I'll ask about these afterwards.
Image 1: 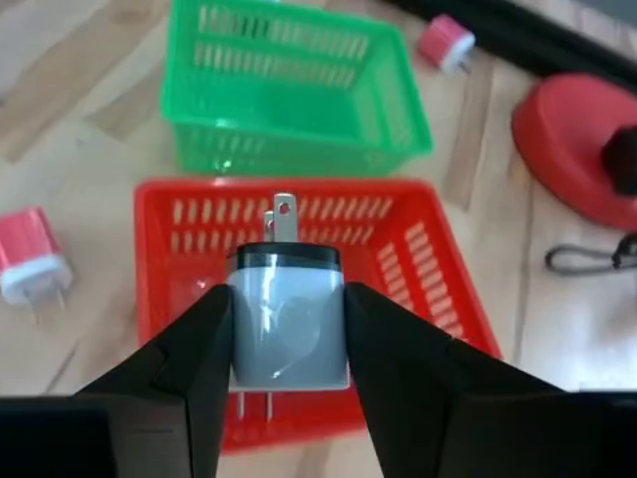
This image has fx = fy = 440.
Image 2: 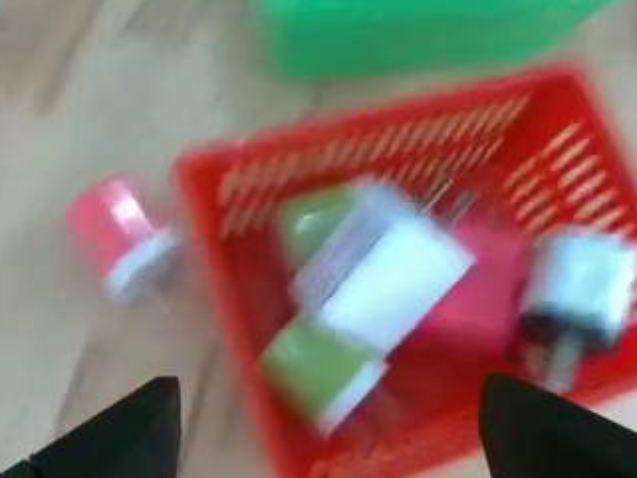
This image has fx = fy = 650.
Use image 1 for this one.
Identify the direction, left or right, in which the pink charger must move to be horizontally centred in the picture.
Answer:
left
